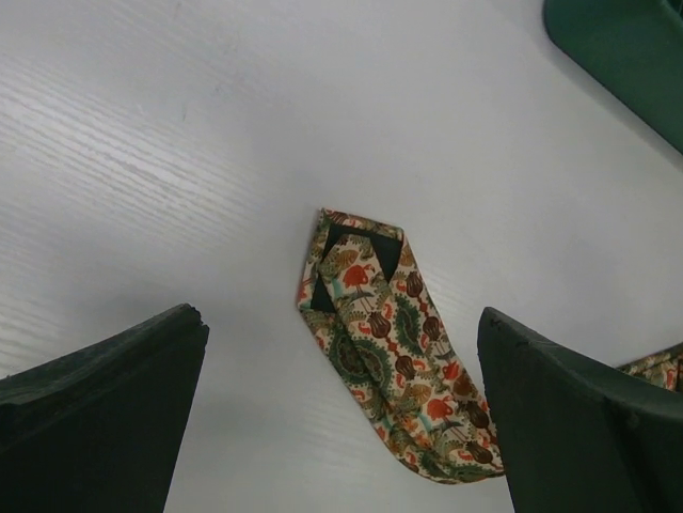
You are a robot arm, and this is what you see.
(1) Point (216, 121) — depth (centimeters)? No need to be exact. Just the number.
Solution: 23
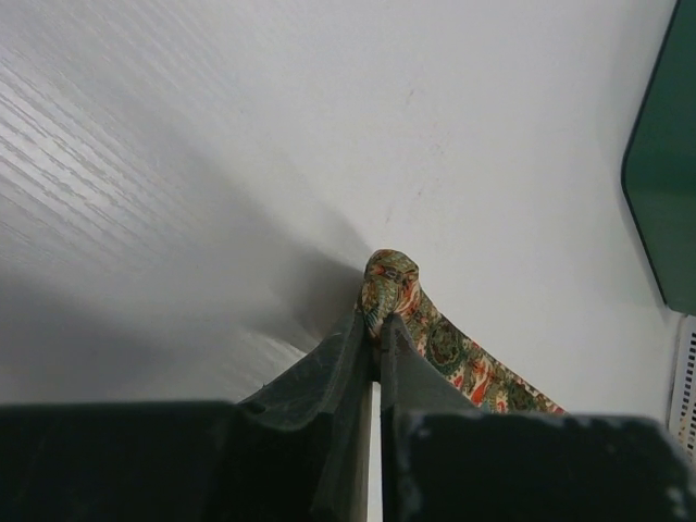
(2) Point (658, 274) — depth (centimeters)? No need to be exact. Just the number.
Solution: 46
